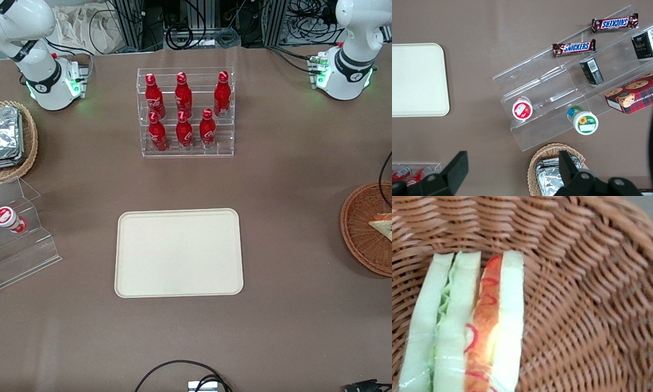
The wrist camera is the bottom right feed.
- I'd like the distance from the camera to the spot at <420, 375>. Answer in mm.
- Estimated at 127 mm.
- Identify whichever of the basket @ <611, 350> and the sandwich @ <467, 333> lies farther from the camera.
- The basket.
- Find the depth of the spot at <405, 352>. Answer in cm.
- The depth is 13.6 cm.
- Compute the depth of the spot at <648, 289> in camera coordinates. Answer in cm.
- Maybe 19.6 cm.
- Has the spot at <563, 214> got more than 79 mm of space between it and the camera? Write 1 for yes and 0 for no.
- 1
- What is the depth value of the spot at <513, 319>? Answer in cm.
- Depth: 14.9 cm.
